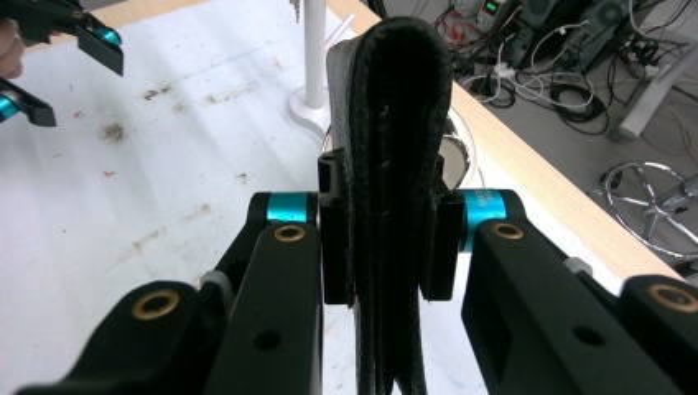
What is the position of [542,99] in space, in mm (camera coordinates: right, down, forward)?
(766, -385, 1406)

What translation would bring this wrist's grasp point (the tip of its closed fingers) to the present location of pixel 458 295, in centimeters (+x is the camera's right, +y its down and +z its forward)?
(9.4, 8.5, 22.1)

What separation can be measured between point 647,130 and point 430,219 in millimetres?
1725

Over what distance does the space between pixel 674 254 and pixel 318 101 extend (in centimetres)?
115.0

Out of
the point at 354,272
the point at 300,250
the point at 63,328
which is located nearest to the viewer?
the point at 300,250

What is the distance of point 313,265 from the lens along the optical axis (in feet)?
0.218

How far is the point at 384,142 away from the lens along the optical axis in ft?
0.260

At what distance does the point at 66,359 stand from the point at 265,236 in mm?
316

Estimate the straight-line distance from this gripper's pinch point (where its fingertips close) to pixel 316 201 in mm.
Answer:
26

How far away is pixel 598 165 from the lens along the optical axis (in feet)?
4.133

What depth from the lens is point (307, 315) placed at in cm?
5.5

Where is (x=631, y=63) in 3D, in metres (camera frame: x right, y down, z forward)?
(1.238, -0.585, 1.554)

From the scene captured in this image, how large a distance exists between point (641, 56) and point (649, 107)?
369 millimetres

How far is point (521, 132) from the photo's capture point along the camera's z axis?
1.314m

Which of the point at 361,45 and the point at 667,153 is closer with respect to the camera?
the point at 361,45

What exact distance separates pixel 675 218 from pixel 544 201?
109.6 cm

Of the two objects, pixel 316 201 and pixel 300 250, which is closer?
pixel 300 250

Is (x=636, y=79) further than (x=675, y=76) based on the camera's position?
Yes

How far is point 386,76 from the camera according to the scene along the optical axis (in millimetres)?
75

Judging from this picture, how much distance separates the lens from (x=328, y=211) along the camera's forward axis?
8.5 cm

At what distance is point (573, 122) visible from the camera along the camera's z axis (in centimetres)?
135.6

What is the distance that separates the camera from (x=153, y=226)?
0.344 m

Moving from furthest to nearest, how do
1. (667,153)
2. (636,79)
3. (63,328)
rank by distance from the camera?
(636,79), (667,153), (63,328)

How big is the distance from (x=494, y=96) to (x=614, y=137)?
0.462 metres

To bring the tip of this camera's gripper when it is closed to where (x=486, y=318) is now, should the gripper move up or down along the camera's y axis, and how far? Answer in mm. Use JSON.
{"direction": "down", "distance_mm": 19}

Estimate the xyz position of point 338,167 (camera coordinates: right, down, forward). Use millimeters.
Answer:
(-3, -9, 103)

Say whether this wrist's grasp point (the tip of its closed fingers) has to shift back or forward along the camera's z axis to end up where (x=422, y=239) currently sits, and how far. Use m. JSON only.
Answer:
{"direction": "back", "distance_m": 0.023}
